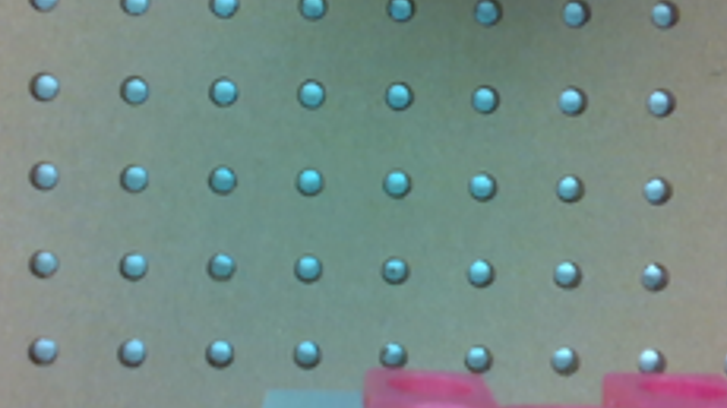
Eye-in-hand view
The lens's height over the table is 28.1 cm.
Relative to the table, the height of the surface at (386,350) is 0.0 cm.
